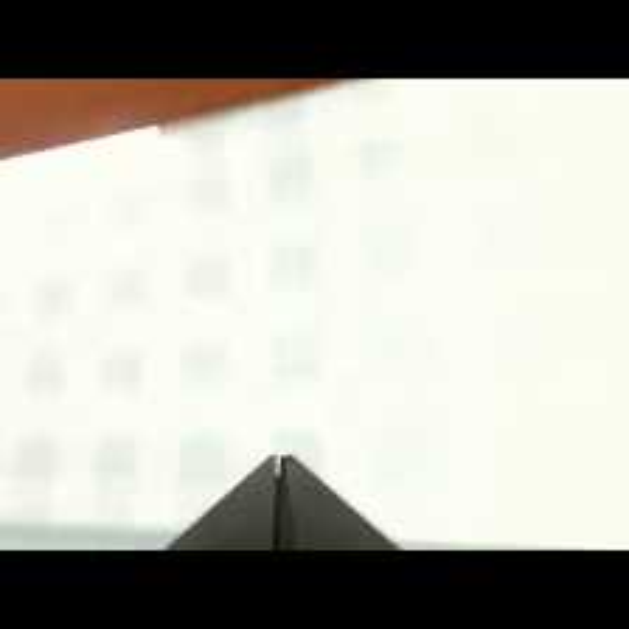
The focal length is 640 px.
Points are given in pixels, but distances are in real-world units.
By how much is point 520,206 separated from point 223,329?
24.5cm

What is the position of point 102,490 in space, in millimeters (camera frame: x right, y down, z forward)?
(-143, 118, 538)

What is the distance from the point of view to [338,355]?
1.615 ft

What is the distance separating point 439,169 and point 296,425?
224mm

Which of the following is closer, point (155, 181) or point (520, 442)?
point (520, 442)

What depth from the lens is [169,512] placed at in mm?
514

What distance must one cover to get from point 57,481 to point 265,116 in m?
0.362

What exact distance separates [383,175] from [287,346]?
0.155m

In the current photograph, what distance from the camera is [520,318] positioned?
0.449m

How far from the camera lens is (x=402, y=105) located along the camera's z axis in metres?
0.509

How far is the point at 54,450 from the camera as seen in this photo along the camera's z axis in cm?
56.4

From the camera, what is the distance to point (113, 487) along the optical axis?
1.756 feet

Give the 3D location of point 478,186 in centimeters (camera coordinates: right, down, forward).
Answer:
(15.2, -12.0, 47.6)

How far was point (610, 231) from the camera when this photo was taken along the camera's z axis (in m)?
0.437

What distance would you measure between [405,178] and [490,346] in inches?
5.81

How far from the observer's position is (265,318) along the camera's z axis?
52.0cm

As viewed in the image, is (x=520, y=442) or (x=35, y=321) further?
(x=35, y=321)

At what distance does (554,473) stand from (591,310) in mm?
112

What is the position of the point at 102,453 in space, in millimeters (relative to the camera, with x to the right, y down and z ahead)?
(-145, 88, 547)

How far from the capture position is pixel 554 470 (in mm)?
424
